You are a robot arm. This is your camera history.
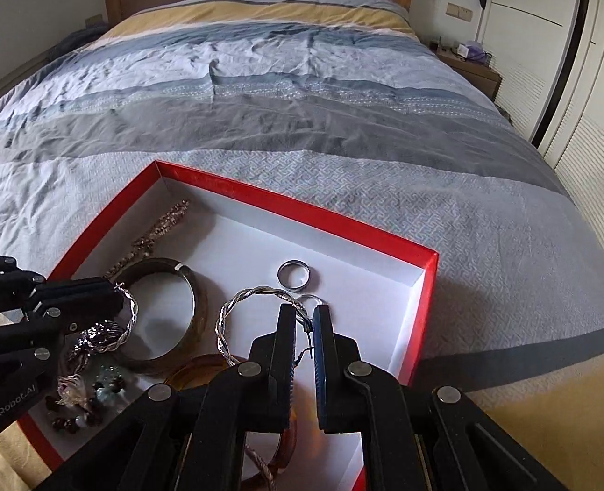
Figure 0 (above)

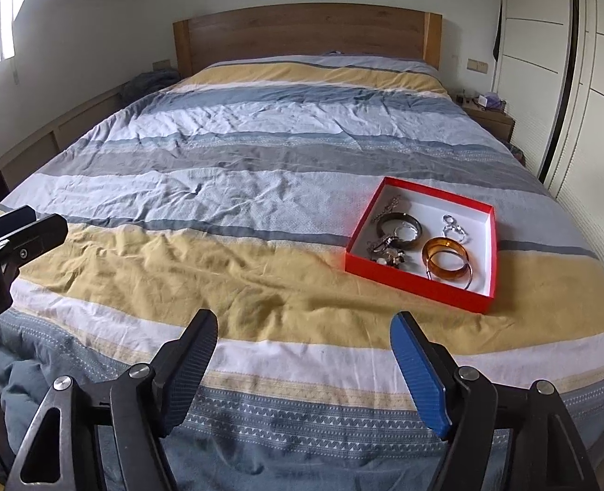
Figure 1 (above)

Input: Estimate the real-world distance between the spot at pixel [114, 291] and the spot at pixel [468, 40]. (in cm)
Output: My estimate is 233.7 cm.
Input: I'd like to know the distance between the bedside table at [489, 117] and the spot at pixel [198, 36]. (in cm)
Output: Estimated: 206.8 cm.
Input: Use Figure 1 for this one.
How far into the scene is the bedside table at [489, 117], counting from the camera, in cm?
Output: Estimated at 141.5 cm.
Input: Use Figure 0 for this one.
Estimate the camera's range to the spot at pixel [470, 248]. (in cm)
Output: Roughly 19.2 cm.
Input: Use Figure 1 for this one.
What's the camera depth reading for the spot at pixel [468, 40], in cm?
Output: Its depth is about 138.9 cm.
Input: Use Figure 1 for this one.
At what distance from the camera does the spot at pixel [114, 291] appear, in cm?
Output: 35.4 cm from the camera.
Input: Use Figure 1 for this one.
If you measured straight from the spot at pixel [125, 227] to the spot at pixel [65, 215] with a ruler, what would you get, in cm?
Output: Best guess: 22.4 cm.
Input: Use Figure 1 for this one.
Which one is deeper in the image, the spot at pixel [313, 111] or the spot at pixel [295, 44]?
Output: The spot at pixel [295, 44].
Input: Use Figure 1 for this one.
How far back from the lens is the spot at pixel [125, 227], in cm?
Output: The camera is 46.5 cm from the spot at pixel [125, 227].
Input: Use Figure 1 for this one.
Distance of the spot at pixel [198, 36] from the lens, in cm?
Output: 157.3 cm from the camera.
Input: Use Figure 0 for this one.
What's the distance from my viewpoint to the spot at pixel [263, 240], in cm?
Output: Maybe 19.1 cm.
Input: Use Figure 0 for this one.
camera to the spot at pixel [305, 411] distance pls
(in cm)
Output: Around 13.0 cm.
